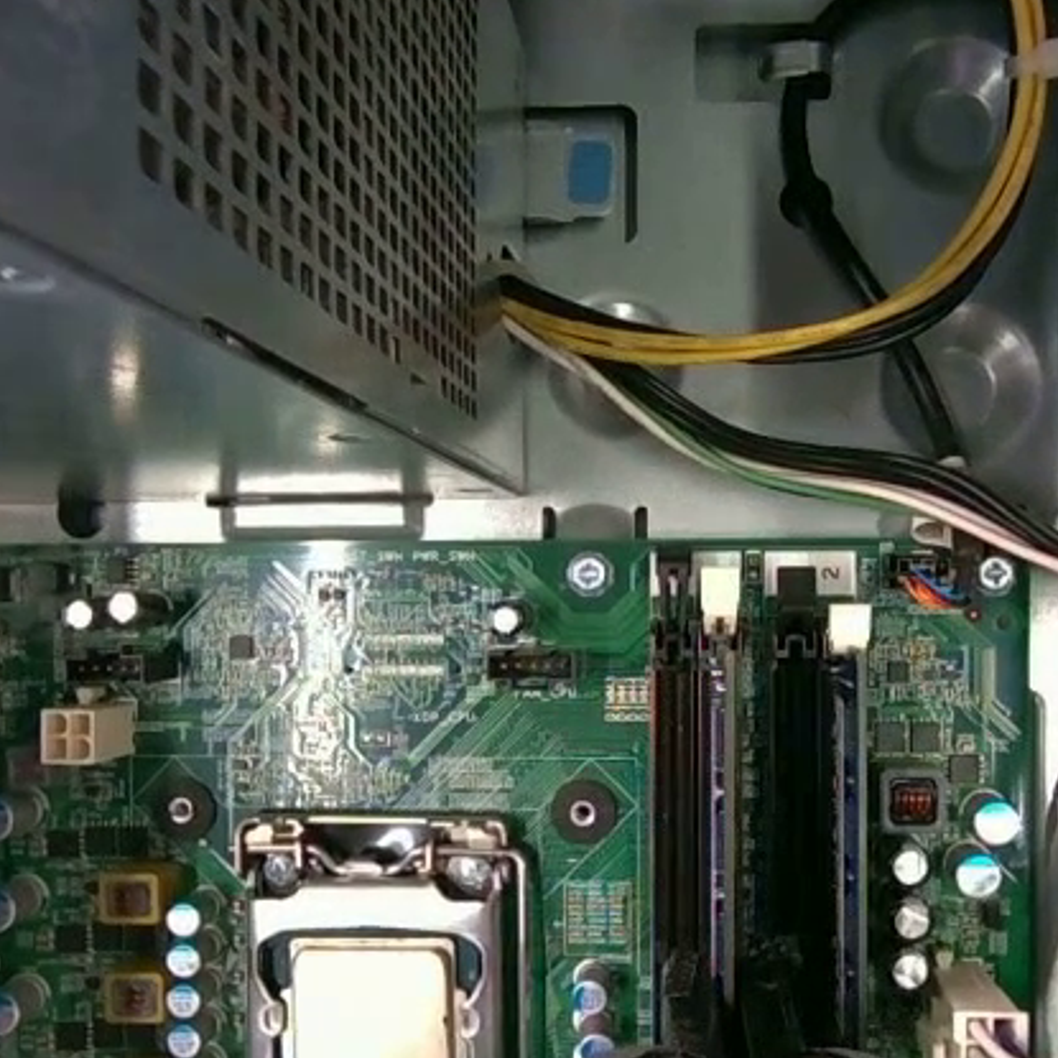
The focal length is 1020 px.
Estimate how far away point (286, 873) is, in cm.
18.3
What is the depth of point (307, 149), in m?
0.089
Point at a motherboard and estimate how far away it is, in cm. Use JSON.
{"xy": [253, 842], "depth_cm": 18.3}
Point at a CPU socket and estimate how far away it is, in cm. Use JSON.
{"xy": [386, 921], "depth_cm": 18.0}
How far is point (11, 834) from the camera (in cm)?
18.5
